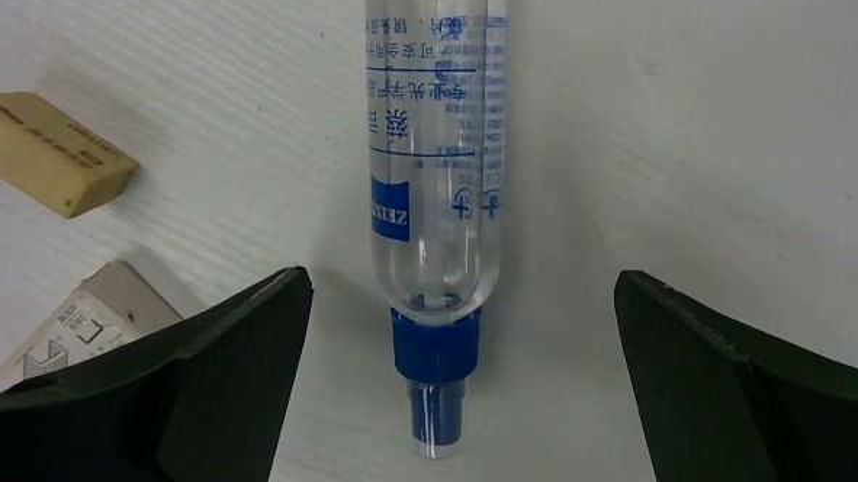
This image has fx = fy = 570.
In the left-right direction, the blue cap seen at 437,349 is displaced from the claw by 0.5 cm to the left.
